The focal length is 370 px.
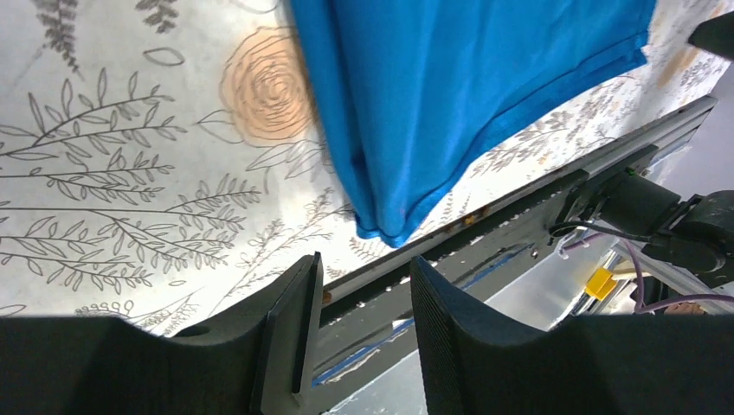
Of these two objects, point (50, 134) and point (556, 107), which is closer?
point (50, 134)

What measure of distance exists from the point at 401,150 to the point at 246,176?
5.9cm

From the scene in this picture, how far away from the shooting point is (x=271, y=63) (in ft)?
0.385

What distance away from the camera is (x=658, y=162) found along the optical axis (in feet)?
1.778

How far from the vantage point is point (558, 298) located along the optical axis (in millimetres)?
701

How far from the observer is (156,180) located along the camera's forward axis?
0.116m

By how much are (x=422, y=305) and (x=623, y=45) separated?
0.240m

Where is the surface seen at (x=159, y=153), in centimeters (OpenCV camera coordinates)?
(-6.3, -1.8, 11.2)

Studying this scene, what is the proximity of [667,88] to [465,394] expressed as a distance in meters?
0.467

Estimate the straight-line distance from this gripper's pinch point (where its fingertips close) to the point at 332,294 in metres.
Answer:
0.079

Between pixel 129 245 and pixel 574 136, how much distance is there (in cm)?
31.4

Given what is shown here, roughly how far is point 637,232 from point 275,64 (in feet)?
1.409

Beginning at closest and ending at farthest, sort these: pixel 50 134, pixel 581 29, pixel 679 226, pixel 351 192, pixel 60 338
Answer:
pixel 60 338, pixel 50 134, pixel 351 192, pixel 581 29, pixel 679 226

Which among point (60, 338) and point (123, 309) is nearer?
point (60, 338)

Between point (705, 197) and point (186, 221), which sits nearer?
point (186, 221)

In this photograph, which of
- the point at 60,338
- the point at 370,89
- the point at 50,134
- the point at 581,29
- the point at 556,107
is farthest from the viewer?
the point at 556,107

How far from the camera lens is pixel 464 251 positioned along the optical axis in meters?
0.295

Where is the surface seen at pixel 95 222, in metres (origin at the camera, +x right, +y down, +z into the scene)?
(-0.083, 0.003, 0.112)

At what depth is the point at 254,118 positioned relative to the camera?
12.4 centimetres

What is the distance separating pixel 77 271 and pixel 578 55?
26.6 centimetres

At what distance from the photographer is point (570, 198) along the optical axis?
0.376 metres

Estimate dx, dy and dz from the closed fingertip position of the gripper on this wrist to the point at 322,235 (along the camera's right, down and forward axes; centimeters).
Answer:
(-2.0, -0.7, 3.1)

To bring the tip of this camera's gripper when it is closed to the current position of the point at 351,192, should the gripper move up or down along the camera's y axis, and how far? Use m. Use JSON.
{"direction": "up", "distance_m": 0.027}

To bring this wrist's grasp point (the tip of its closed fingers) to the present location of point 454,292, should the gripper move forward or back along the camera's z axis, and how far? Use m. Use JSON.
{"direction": "back", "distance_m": 0.049}

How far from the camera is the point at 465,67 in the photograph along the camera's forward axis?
6.32 inches

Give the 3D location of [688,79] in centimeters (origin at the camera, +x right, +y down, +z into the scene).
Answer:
(35.9, -14.9, 41.3)

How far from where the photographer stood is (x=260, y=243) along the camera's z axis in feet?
0.520
